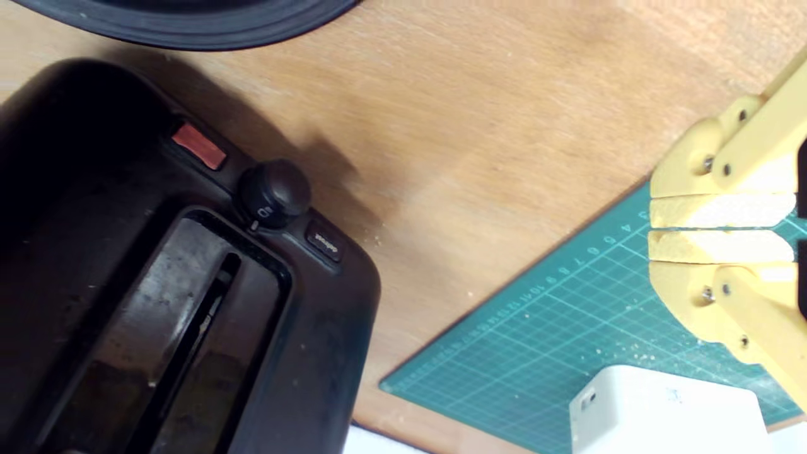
### is the round knob over 2 cm wide
Write 1 for yes and 0 for no.
1

### i need the depth for the round knob
26.8 cm.

